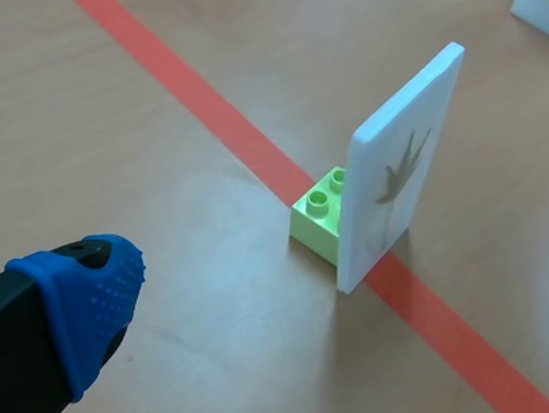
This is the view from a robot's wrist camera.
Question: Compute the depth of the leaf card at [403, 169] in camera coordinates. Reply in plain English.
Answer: Seen from the camera, the leaf card at [403, 169] lies at a depth of 18.5 centimetres.

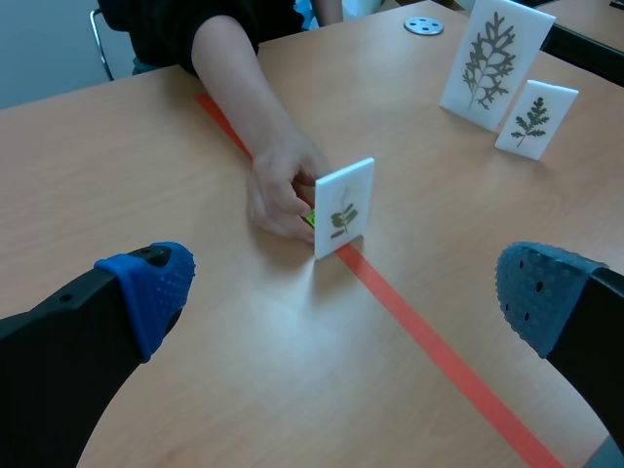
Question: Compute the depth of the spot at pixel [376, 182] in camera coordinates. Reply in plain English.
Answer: Seen from the camera, the spot at pixel [376, 182] lies at a depth of 44.9 centimetres.

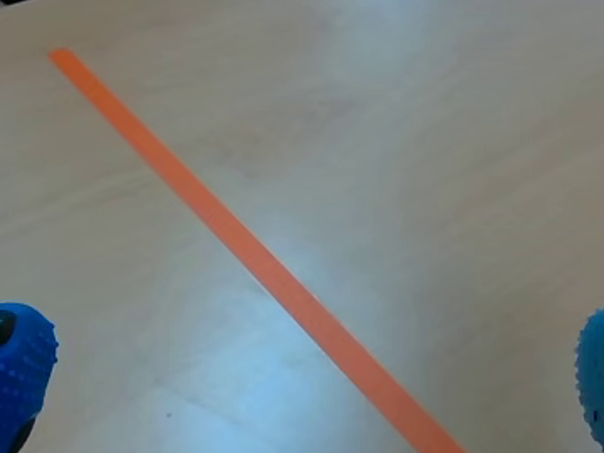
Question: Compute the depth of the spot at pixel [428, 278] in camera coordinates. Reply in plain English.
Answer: Seen from the camera, the spot at pixel [428, 278] lies at a depth of 41.2 centimetres.

